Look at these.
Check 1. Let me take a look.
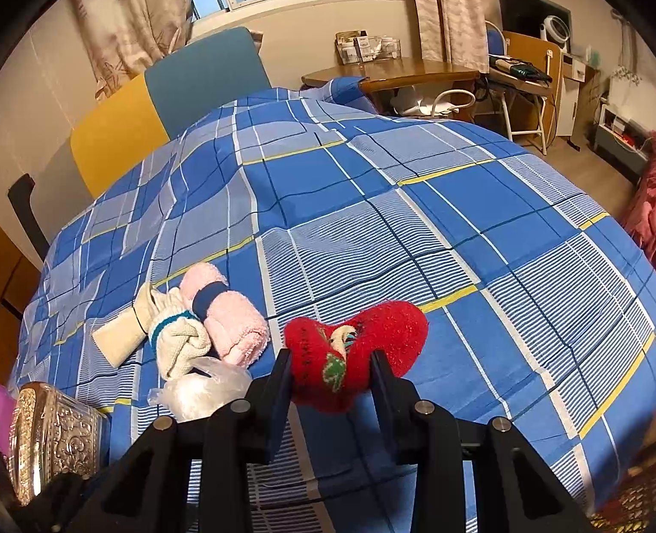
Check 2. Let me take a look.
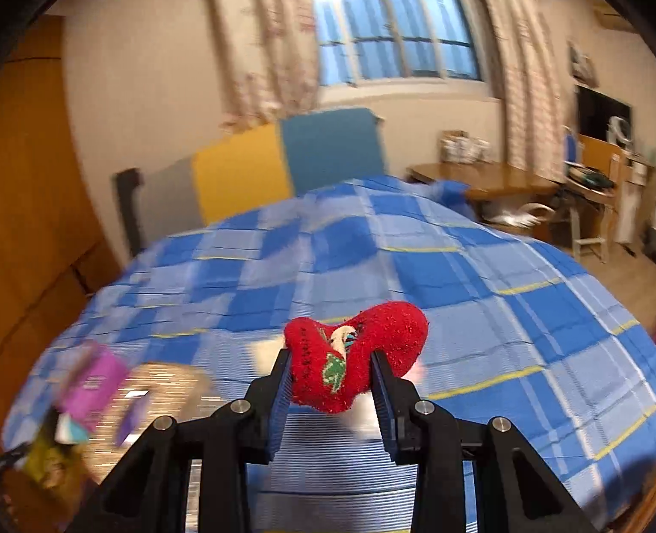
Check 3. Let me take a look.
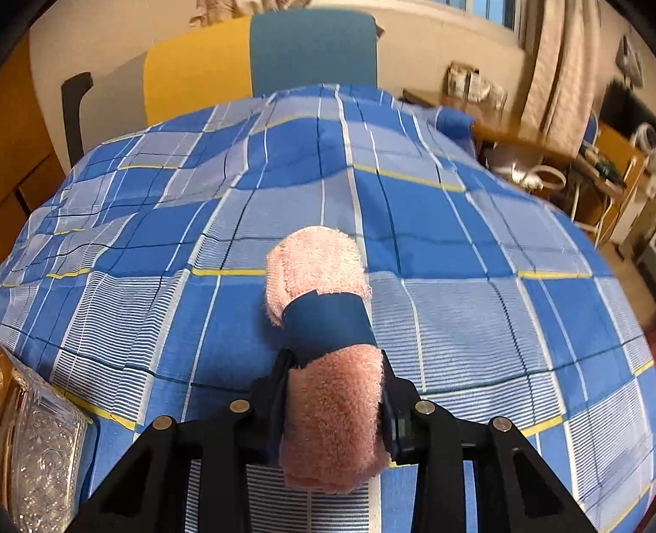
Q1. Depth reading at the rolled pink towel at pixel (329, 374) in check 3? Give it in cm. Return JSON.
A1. {"value_cm": 8.8}

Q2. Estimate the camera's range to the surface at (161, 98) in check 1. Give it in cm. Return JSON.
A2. {"value_cm": 60.8}

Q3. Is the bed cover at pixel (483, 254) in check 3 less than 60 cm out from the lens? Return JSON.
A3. {"value": true}

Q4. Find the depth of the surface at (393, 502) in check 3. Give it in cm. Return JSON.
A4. {"value_cm": 11.0}

